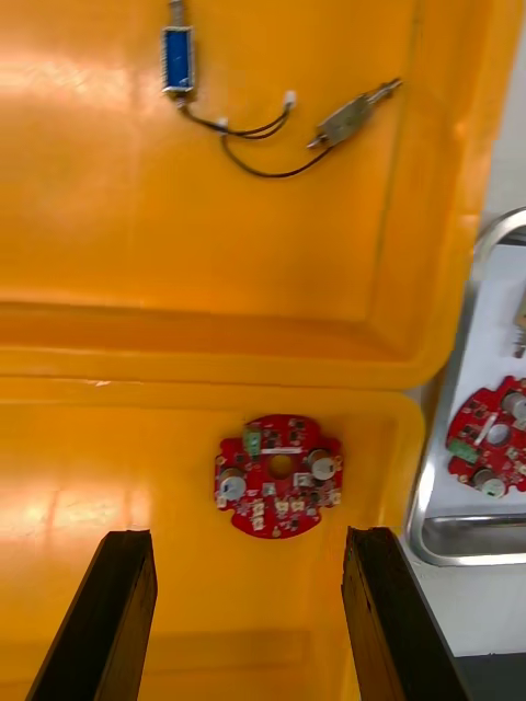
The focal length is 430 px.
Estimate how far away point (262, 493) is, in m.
0.301
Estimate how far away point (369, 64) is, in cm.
24.2
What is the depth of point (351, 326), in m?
0.280
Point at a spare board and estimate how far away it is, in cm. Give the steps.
Location: (279, 491)
Edges: (215, 477), (341, 477)
Size in the image = 341 - 215 = 126 px
Physical size ≈ 9.0 cm
Depth = focal length × physical size / size in the image = 430 × 9.0 / 126 = 30.7 cm
